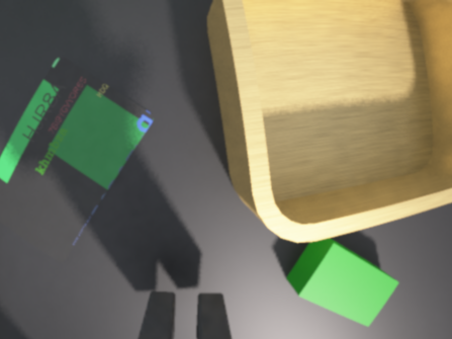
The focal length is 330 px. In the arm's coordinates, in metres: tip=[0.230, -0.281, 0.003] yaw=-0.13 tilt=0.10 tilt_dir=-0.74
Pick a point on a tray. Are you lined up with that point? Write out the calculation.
Tray: at (348, 109)
Where the gripper would land: (184, 297)
Error right in the image ≈ 0.078 m
Error up in the image ≈ 0.098 m
Image right, in the arm's axes = (cos(yaw), sin(yaw)) = (cos(-0.13), sin(-0.13)) = (0.992, -0.130)
Image up, in the arm's axes = (-sin(yaw), cos(yaw)) = (0.130, 0.992)
Move = error right · image right + error up · image up = 0.078 · (0.992, -0.130) + 0.098 · (0.130, 0.992) = (0.090, 0.087) m
New position = tip + move = (0.230, -0.281) + (0.090, 0.087) = (0.320, -0.194) m
Distance to move = √(0.090² + 0.087²) = 0.125 m
Lined up (within 0.02 m)? 0.125 ≥ 0.02, so no
